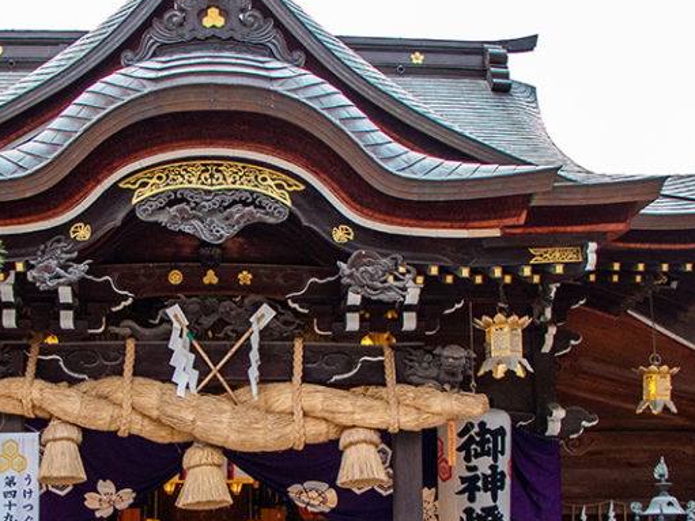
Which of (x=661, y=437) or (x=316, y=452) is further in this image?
(x=661, y=437)

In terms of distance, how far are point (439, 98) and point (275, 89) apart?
6939 millimetres

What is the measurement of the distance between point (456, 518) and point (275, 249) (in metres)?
2.99

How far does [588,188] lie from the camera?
9039 millimetres

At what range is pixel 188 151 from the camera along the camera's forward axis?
28.8 ft

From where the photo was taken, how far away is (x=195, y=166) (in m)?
8.86

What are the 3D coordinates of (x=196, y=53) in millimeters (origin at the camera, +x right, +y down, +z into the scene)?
(-1388, -1899, 10209)

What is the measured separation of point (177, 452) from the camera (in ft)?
32.8

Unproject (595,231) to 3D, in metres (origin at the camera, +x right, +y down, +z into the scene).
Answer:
(1.98, -0.22, 9.34)

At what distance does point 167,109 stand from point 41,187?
1.16 m

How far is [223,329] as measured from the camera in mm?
9688

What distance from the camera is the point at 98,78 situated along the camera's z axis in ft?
37.5

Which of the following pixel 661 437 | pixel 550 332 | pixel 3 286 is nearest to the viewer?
pixel 3 286

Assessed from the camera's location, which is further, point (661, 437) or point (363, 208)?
point (661, 437)

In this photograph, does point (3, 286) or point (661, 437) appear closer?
point (3, 286)

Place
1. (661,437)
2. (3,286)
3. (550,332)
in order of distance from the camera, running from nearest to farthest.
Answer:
1. (3,286)
2. (550,332)
3. (661,437)

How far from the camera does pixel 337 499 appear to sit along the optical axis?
400 inches

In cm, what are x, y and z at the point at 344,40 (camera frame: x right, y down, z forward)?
(-6, -304, 1561)

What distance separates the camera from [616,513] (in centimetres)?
1250

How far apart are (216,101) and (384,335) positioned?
8.47ft

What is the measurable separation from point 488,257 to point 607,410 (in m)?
3.92

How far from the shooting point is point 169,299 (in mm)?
9734

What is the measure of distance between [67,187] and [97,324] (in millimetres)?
1467
